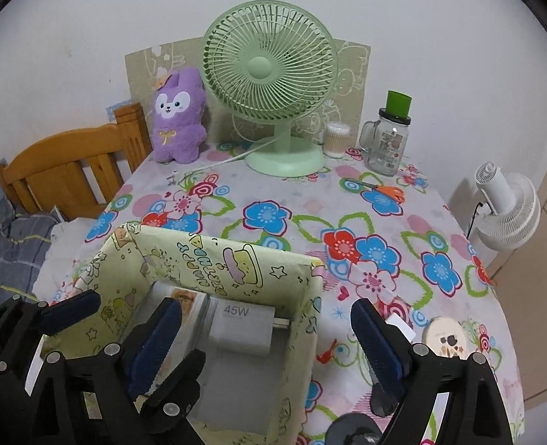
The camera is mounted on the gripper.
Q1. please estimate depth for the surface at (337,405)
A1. 16.3 cm

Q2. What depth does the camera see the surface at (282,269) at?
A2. 18.2 cm

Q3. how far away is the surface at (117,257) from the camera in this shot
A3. 18.8 cm

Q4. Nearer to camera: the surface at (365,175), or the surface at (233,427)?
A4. the surface at (233,427)

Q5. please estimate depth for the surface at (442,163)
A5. 58.8 cm

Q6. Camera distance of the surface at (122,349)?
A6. 6.3 cm

